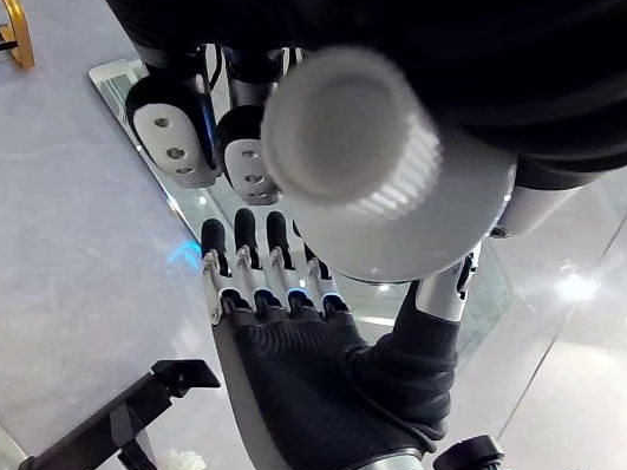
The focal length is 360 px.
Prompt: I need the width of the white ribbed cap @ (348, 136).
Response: roughly 3.2 centimeters

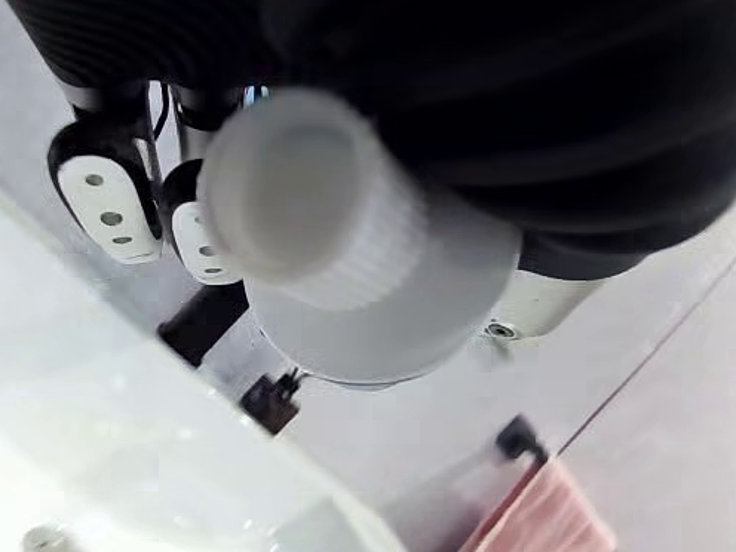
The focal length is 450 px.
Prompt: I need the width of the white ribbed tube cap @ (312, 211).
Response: roughly 2.7 centimeters

